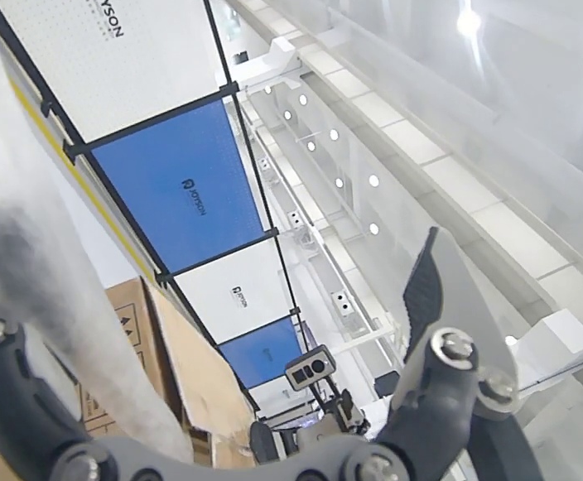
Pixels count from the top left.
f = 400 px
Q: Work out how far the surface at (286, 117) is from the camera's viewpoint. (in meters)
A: Approximately 7.82 m.
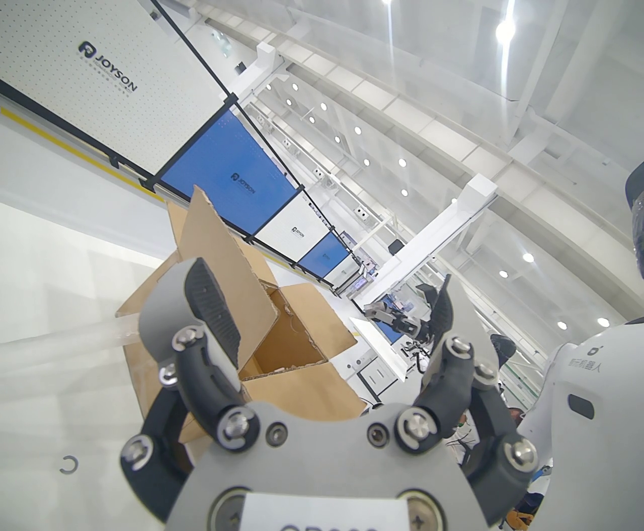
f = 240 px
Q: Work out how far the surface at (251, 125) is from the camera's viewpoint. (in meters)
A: Approximately 2.38 m.
